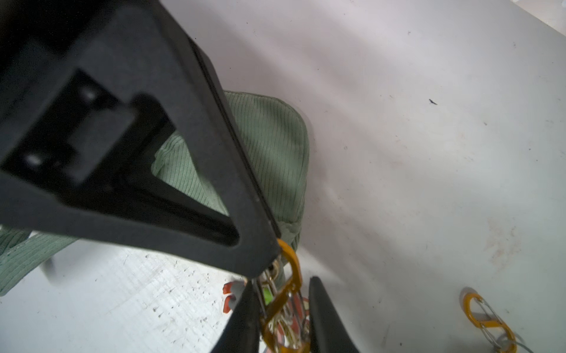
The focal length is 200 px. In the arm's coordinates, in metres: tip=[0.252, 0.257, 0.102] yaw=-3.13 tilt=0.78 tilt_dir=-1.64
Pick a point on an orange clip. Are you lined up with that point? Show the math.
Orange clip: pixel (290, 259)
Where the gripper would land if lowered vertically: (284, 287)
Gap right in the picture ≈ 0.001 m
Gap up in the picture ≈ 0.013 m
Picture right, in the arm's axes = (cos(yaw), sin(yaw)) = (cos(-3.13), sin(-3.13)) = (-1.000, -0.012)
Picture up, in the arm's axes = (-sin(yaw), cos(yaw)) = (0.012, -1.000)
Move = gap right * picture right + gap up * picture up = 0.001 * (-1.000, -0.012) + 0.013 * (0.012, -1.000) = (-0.001, -0.013) m
Target = tip + move = (0.252, 0.257) + (-0.001, -0.013) = (0.251, 0.244) m
Length of the move = sqrt((-0.001)^2 + (-0.013)^2) = 0.013 m
Lined up (within 0.02 m)? 0.013 < 0.02, so yes
